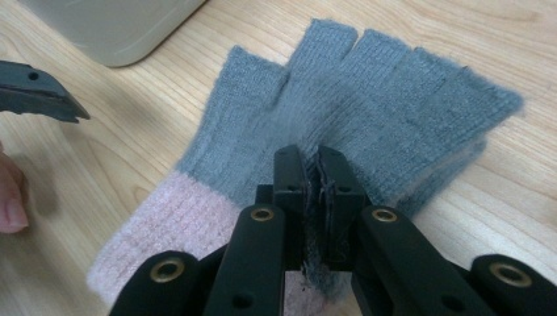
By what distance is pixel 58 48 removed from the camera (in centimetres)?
21.1

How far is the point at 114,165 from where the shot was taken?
167 mm

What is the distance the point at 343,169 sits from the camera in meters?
0.083

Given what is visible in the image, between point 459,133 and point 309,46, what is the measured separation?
65mm

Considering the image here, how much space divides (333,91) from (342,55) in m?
0.018

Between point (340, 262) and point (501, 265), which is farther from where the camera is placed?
point (340, 262)

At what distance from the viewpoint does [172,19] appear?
0.190 meters

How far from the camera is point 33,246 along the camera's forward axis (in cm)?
15.4

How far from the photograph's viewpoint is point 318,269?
86 millimetres

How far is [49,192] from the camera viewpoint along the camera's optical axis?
166 millimetres

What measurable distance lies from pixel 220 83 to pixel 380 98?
66 mm

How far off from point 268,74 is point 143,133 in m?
0.097

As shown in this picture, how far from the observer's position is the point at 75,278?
0.145 m

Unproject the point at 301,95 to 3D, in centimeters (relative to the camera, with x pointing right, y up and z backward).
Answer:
(0.9, 2.3, -10.6)

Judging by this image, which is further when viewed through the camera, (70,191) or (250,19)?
(250,19)

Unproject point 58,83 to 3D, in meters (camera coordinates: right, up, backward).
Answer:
(-0.079, 0.027, -0.102)

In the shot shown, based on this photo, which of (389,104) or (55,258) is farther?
(55,258)

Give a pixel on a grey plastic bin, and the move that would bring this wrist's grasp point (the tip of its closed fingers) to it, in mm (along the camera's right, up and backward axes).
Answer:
(118,25), offset (-102, 83, -53)
